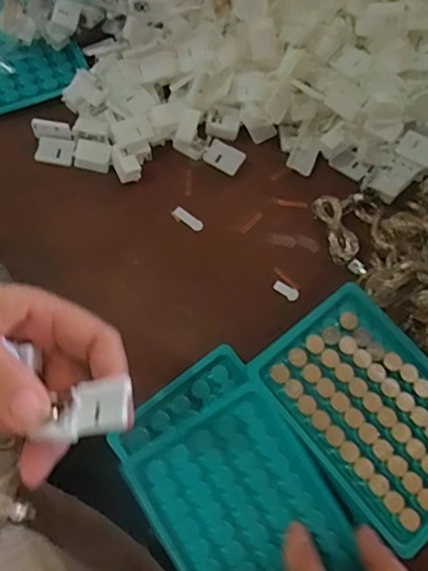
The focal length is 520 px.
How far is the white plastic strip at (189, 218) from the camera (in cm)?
37.4
